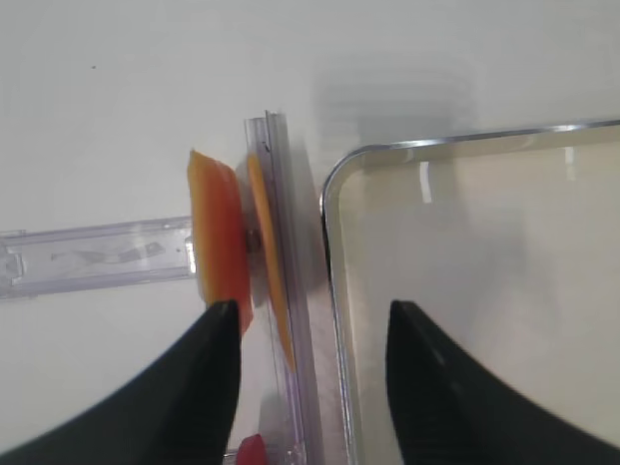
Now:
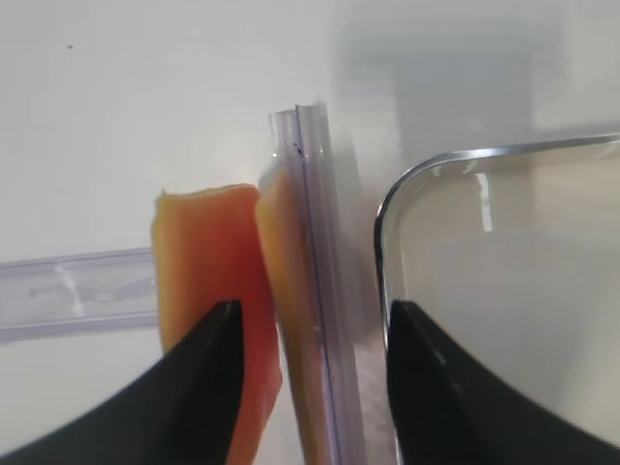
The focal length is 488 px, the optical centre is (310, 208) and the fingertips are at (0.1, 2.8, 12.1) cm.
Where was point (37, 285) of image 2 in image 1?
[57, 251]
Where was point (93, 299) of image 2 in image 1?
[103, 261]
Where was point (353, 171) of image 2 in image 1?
[305, 163]
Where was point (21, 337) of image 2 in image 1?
[40, 294]
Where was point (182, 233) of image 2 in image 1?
[205, 187]
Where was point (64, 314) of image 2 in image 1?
[78, 274]
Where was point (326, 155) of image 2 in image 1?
[286, 151]
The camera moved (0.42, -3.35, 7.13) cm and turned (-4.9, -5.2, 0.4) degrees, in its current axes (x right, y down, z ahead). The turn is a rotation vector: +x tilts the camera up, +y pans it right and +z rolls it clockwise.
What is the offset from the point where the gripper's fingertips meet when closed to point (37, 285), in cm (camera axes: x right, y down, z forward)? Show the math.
In image 1: (57, 251)
Lens distortion: small
Corrected for the turn = (57, 251) rotated by (4.9, 5.2, -0.4) degrees = (112, 210)
Disparity in x = 112 - 37 = 75 px
Pixels from centre = 112 - 310 = -198 px
Depth = (focal length * move right - pixels from centre * move ahead) / disparity = (488 * 0.42 - (-198) * 7.13) / 75 = (204.96 - (-1411.74)) / 75 = 1616.7 / 75 = 21.6 cm
Right of the camera = (x - centre x) * depth / focal length = (37 - 310) * 21.6 / 488 = -12.1 cm
Down from the camera = (y - centre y) * depth / focal length = (285 - 208) * 21.6 / 488 = 3.4 cm
From the fingertips = (right, down, depth) - fingertips = (-12.1, 3.4, 21.6) - (0.1, 2.8, 12.1) = (-12.2, 0.6, 9.5) cm
If I closed now, would that point be between the fingertips? no
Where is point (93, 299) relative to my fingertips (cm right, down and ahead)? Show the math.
In image 1: (103, 261)
Lens distortion: small
Corrected for the turn = (103, 261) rotated by (4.9, 5.2, -0.4) degrees = (155, 219)
Disparity in y = 219 - 299 = -80 px
Pixels from centre = 219 - 208 = 11 px
Depth = (focal length * move down - pixels from centre * move ahead) / disparity = (488 * (-3.35) - 11 * 7.13) / (-80) = (-1634.8 - 78.43) / (-80) = -1713.23 / (-80) = 21.4 cm
Right of the camera = (x - centre x) * depth / focal length = (93 - 310) * 21.4 / 488 = -9.5 cm
Down from the camera = (y - centre y) * depth / focal length = (299 - 208) * 21.4 / 488 = 4.0 cm
From the fingertips = (right, down, depth) - fingertips = (-9.5, 4.0, 21.4) - (0.1, 2.8, 12.1) = (-9.6, 1.2, 9.3) cm
If I closed now, would that point be between the fingertips? no
